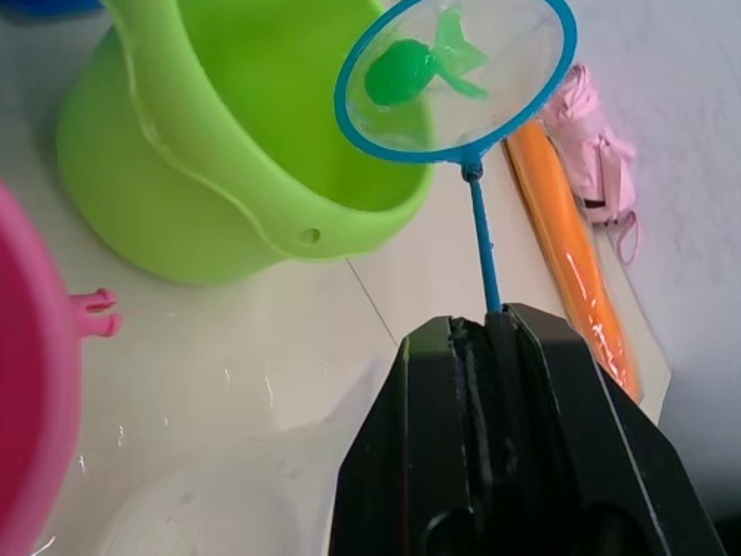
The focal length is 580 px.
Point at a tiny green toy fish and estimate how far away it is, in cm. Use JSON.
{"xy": [405, 68], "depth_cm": 18.9}
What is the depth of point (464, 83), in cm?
18.1
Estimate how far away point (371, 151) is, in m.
0.184
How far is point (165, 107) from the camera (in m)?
0.154
